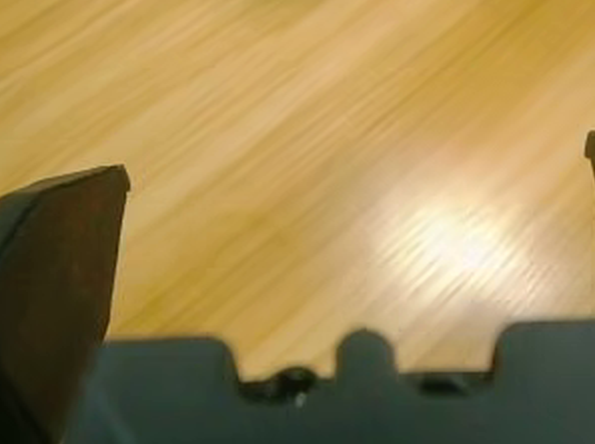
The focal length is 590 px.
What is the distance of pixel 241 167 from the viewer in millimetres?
285

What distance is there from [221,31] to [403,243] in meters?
0.139

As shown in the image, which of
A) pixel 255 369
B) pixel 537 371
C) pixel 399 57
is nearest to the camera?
pixel 537 371

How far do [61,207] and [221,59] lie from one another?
21.2 cm

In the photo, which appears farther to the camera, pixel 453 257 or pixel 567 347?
pixel 453 257

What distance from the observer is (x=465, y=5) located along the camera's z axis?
32.2cm

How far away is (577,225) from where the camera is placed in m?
0.299

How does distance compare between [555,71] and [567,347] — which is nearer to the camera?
[567,347]

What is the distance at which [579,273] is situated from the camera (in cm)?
29.3

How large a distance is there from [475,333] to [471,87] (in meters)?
0.130

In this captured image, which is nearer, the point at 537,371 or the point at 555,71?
the point at 537,371

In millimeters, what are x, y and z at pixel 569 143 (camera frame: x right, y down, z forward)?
(147, -43, 310)

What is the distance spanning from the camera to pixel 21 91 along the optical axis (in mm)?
281

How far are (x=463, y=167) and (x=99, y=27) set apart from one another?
7.54 inches

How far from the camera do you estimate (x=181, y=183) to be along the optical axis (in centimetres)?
28.0

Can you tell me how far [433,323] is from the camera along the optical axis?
0.278 m

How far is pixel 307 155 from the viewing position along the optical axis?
29.0cm

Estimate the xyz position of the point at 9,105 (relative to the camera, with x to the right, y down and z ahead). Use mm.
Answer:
(-129, -53, 278)

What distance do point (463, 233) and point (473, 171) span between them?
0.111ft

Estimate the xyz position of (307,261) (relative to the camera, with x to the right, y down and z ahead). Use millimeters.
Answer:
(5, 18, 278)

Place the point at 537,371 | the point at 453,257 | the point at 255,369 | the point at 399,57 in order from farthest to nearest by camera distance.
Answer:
1. the point at 399,57
2. the point at 453,257
3. the point at 255,369
4. the point at 537,371

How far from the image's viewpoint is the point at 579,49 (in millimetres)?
325

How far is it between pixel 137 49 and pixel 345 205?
0.125 m
